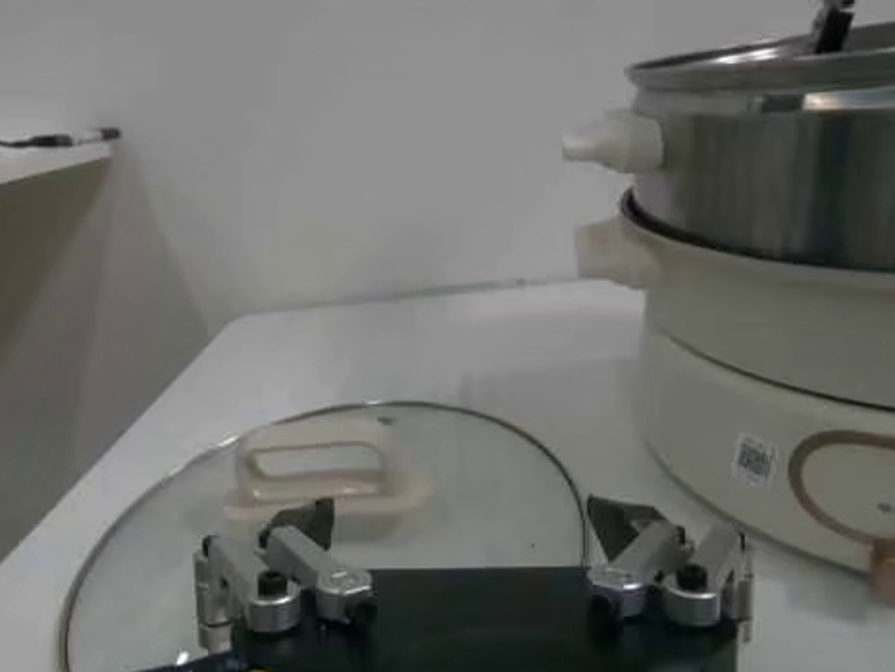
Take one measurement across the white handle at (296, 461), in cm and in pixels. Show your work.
True size: about 8.6 cm
Edges: (236, 465), (398, 455)
Size in the image = sqrt((398 - 236)^2 + (465 - 455)^2) = 162 px
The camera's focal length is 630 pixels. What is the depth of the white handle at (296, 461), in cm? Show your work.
Distance from the camera = focal length * true size / size in the image = 630 * 8.6 / 162 = 33.4 cm
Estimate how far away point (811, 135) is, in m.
0.219
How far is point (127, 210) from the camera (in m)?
0.694
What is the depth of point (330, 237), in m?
0.693
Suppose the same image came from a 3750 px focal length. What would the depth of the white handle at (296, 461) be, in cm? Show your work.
Distance from the camera = focal length * true size / size in the image = 3750 * 8.6 / 162 = 199.1 cm
